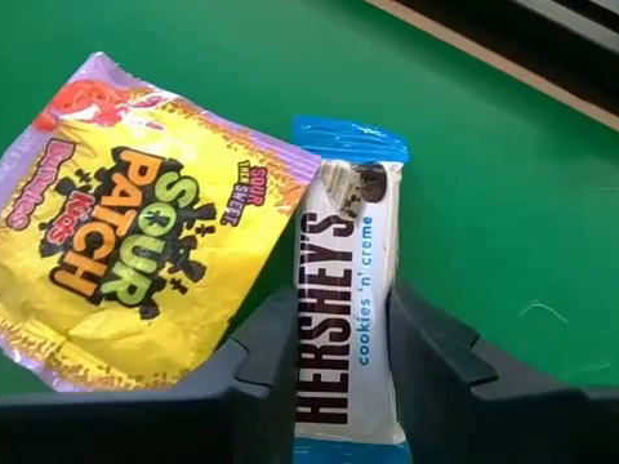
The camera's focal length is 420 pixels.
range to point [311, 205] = 9.4 cm
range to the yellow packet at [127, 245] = 8.3 cm
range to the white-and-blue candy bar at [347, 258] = 9.3 cm
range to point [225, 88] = 11.1 cm
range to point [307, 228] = 9.4 cm
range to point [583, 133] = 11.5 cm
